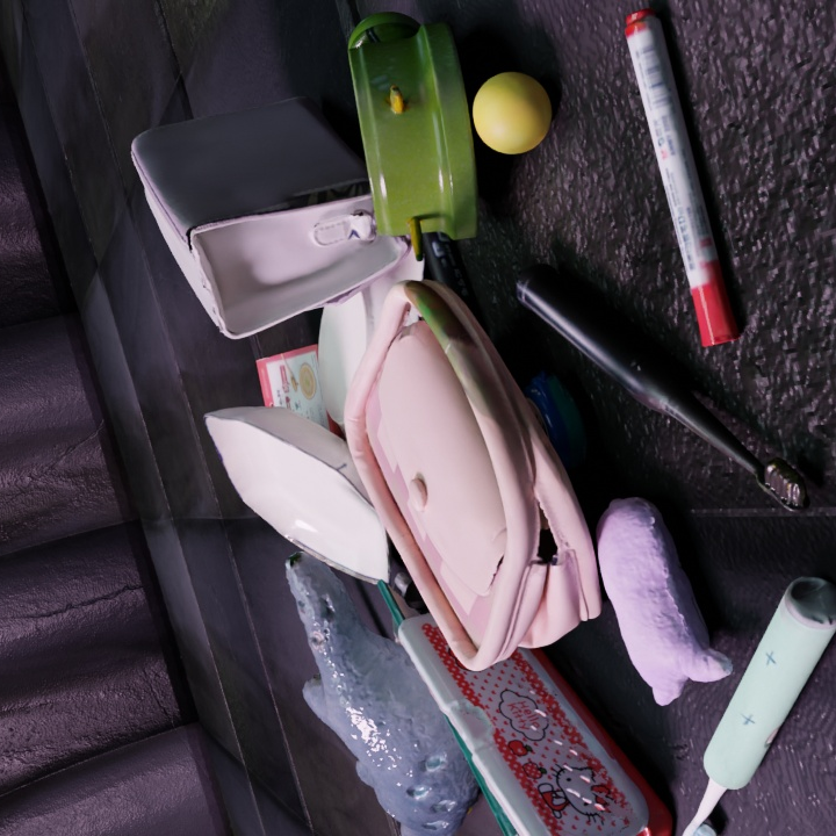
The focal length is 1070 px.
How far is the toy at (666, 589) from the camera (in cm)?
54.6
